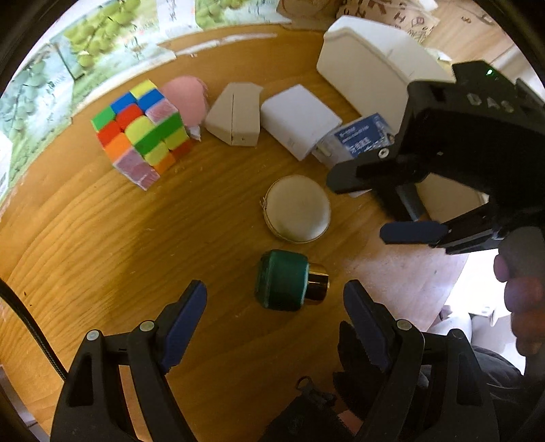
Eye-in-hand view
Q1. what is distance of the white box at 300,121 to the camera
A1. I'd estimate 15.2 centimeters.

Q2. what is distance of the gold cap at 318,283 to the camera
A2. I'd estimate 12.9 centimeters.

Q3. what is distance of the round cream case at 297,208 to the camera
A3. I'd estimate 15.3 centimeters.

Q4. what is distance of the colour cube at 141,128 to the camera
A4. I'd estimate 10.0 centimeters.

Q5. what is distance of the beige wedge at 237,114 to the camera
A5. I'd estimate 14.8 centimeters.

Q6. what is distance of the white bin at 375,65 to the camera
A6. I'd estimate 13.9 centimeters.

